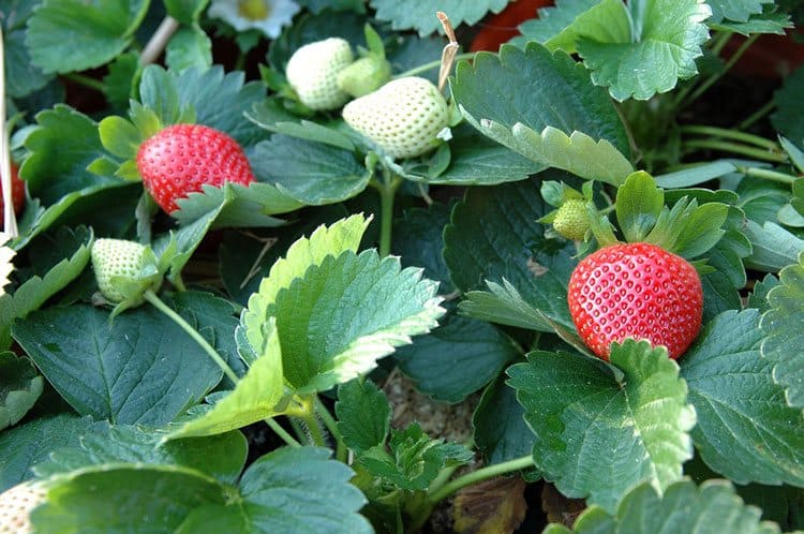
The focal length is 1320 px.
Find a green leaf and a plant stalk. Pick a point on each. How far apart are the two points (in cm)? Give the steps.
Green leaf: at (117, 362), depth ≈ 35.2 cm
Plant stalk: at (480, 476), depth ≈ 32.6 cm
Gap across the image ≈ 9.9 cm
Depth gap = 35.2 - 32.6 = 2.6 cm
Straight-line distance = √(gap across the image² + depth gap²) = √(9.9² + 2.6²) = 10.2 cm
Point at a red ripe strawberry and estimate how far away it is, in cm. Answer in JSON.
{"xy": [636, 298], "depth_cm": 31.5}
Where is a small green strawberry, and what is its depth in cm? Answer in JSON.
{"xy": [400, 116], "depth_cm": 35.8}
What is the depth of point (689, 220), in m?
0.325
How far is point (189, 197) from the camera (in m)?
0.361
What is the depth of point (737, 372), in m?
0.312
